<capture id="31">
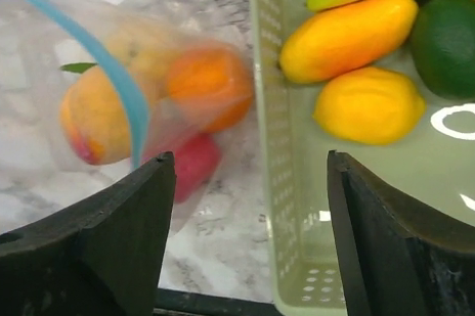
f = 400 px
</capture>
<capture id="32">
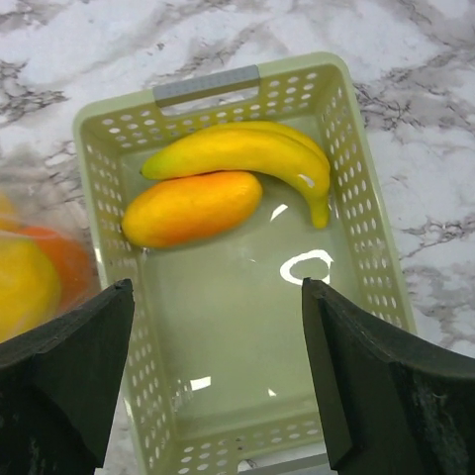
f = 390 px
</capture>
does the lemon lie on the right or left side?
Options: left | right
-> left
